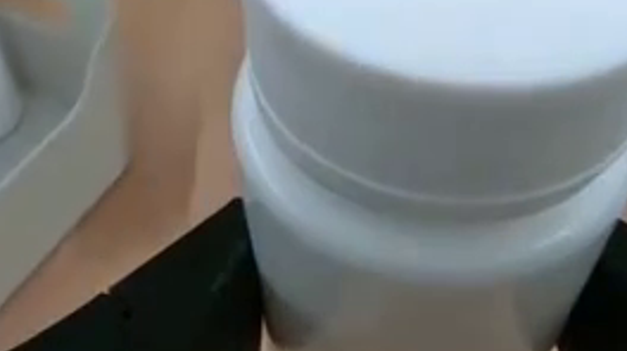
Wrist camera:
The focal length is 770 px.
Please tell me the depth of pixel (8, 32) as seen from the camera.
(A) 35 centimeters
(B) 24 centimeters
(A)
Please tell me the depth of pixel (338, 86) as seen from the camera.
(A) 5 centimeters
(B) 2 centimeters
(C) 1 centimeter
(A)
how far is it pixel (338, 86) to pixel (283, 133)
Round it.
1 centimeter.
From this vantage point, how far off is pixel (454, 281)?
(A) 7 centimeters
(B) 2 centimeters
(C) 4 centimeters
(A)
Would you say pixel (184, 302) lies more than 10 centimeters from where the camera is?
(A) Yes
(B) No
(B)
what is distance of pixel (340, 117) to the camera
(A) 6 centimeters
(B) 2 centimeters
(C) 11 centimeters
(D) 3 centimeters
(A)
